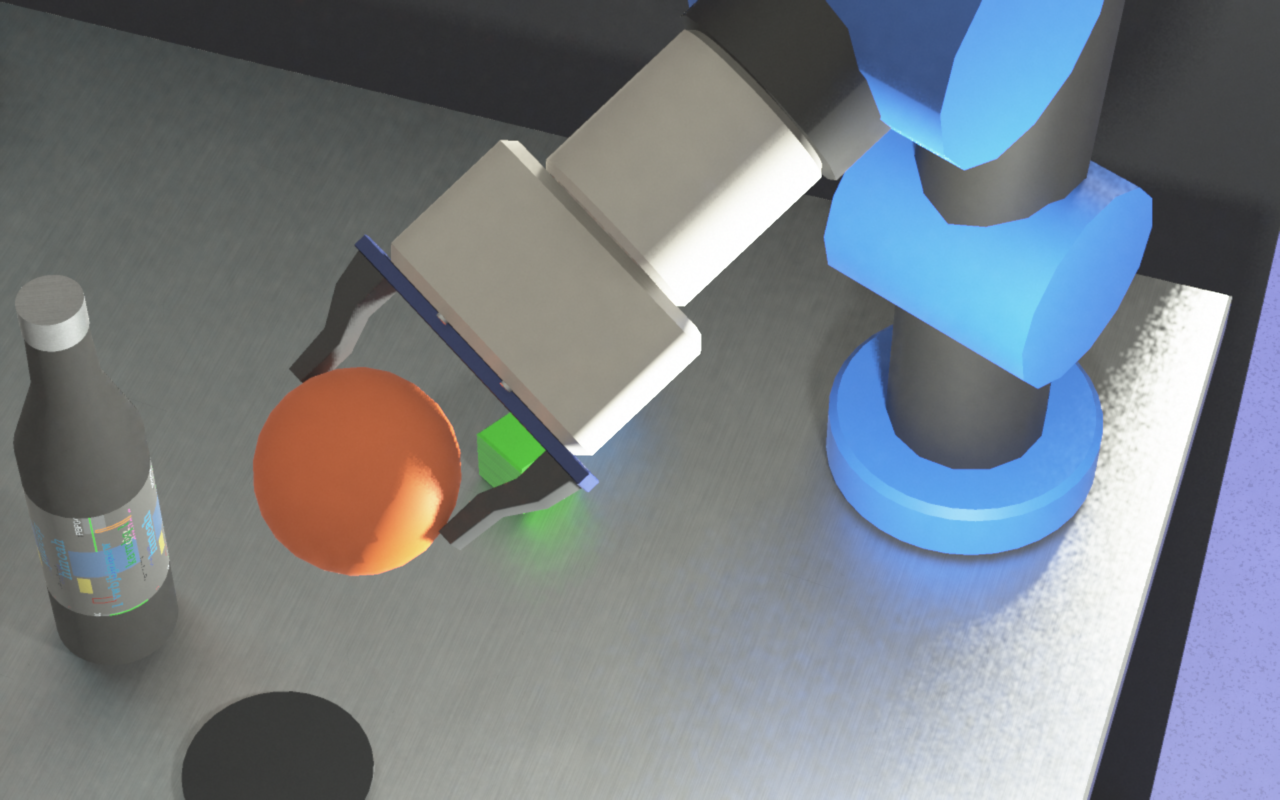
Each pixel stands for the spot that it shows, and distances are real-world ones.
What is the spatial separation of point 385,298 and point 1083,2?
274 mm

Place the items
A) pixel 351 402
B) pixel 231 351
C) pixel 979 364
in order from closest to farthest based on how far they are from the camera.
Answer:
pixel 351 402 < pixel 979 364 < pixel 231 351

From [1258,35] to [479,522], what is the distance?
824mm

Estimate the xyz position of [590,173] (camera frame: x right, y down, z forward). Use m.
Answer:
(-0.017, -0.079, 1.079)

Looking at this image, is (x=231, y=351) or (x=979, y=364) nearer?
(x=979, y=364)

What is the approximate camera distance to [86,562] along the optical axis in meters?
1.443

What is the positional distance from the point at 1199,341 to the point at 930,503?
210 millimetres

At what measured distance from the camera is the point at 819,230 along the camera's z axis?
5.564ft

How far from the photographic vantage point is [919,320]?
1480 mm

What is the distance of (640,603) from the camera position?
1.530 metres

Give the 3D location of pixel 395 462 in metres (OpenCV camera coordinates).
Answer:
(-0.085, 0.022, 1.071)

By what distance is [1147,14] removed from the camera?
5.826 feet

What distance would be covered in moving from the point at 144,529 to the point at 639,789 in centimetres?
26.3

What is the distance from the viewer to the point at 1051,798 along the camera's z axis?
1456 mm

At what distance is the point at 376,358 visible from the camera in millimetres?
1635

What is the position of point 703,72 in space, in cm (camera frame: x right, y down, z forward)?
(2.2, -11.4, 107.9)

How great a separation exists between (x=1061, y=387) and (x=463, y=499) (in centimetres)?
31.0

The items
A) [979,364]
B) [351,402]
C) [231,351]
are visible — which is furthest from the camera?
[231,351]

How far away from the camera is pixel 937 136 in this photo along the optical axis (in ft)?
3.522

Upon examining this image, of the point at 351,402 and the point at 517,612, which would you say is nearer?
the point at 351,402

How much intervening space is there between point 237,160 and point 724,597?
0.406 meters

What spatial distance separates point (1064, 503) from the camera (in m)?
1.543
